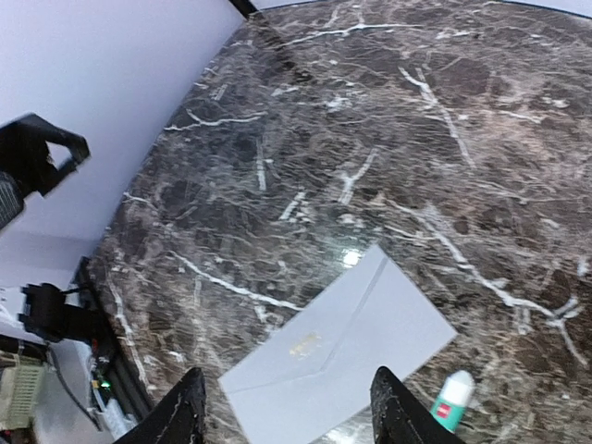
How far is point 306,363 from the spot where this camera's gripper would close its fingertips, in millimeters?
193

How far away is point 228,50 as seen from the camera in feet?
2.00

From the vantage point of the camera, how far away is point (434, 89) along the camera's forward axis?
305mm

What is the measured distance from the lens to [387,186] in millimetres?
297

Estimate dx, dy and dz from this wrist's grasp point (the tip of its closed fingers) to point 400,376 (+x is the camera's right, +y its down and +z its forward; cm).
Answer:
(9.1, 7.2, 13.1)

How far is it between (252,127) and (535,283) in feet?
1.31

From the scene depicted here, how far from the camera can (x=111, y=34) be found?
49.7 centimetres

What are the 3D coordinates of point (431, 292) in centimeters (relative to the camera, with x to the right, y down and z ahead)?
(11.9, 5.8, 23.9)

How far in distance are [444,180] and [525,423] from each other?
0.720 feet

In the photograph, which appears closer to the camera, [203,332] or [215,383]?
[215,383]

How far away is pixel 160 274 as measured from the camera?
439 millimetres

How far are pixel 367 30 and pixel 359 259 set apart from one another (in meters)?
0.34

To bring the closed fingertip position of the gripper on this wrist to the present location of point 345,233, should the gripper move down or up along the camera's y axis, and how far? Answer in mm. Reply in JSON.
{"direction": "up", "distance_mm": 41}

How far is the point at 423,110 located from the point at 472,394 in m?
0.28

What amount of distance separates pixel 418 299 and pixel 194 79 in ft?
2.15

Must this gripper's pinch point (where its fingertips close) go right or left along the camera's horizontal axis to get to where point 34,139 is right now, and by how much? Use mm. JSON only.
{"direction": "left", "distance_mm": 183}

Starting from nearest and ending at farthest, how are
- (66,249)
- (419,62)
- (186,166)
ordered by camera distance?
(419,62) < (186,166) < (66,249)

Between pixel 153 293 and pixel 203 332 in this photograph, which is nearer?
pixel 203 332

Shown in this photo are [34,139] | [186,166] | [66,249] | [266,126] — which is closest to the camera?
[34,139]

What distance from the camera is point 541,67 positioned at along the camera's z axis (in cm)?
23.7

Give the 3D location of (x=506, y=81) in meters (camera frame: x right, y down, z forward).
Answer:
(0.232, -0.149, 0.258)

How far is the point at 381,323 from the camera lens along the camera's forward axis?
9.85 inches

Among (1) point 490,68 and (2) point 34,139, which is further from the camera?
(1) point 490,68

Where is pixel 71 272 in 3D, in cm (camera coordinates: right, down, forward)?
(-49.1, 11.4, 60.1)

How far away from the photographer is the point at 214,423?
297mm

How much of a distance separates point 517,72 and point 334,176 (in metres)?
0.24

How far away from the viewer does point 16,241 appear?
0.49 meters
